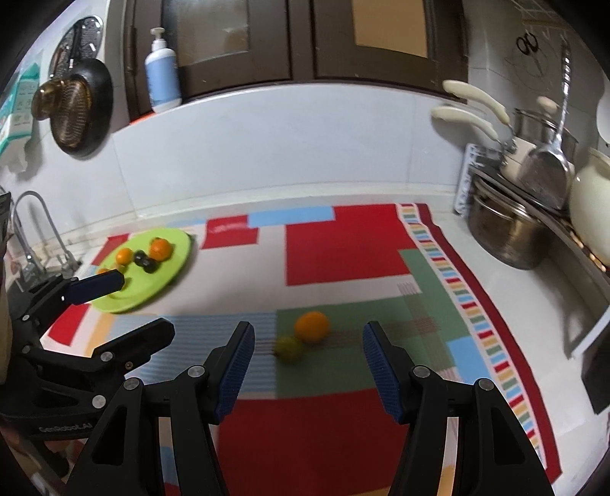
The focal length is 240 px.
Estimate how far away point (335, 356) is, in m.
0.220
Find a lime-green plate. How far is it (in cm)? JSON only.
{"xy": [143, 286], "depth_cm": 29.7}
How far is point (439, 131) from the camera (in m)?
0.348
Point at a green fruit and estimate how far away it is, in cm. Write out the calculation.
Location: (289, 348)
Opposite edges: (273, 349), (303, 349)
Size in pixels = 303 − 273 = 30 px
Actual size ≈ 2.7 cm
Depth = focal length × actual size / size in pixels = 240 × 2.7 / 30 = 21.6 cm
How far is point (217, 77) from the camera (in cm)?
31.6
